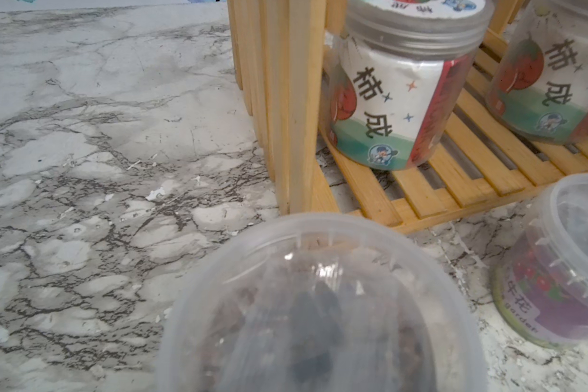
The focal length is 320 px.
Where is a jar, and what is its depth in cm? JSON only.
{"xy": [417, 16], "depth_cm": 14.8}
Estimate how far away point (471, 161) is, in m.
0.23
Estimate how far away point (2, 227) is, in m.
0.20
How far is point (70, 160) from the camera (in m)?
0.23
